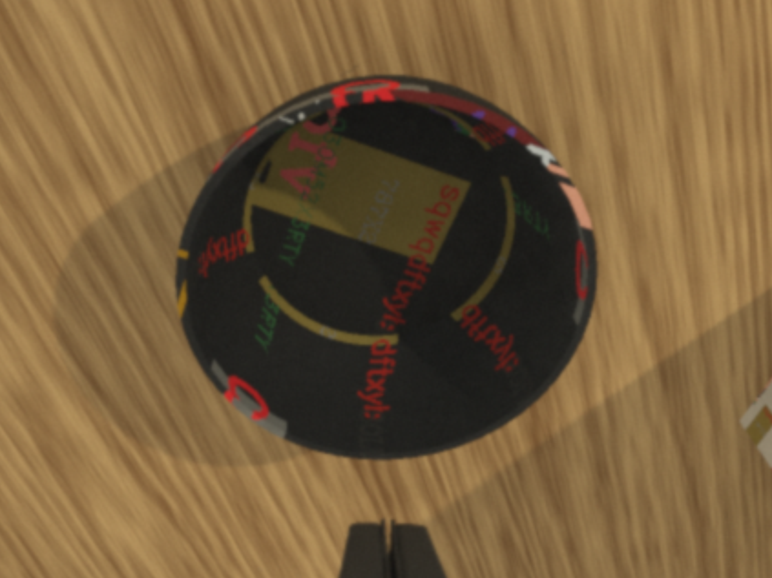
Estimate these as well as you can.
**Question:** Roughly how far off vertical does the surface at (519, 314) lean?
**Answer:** Approximately 18 deg

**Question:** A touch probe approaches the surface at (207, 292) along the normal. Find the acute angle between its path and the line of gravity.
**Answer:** Approximately 80 deg

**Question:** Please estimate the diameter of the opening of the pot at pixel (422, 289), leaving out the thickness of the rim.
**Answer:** Approximately 4.2 inches

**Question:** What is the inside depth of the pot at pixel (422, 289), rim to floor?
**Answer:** Approximately 1.8 inches

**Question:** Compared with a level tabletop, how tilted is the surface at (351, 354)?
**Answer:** Approximately 63 deg

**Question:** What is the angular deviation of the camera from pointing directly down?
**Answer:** Approximately 29 deg

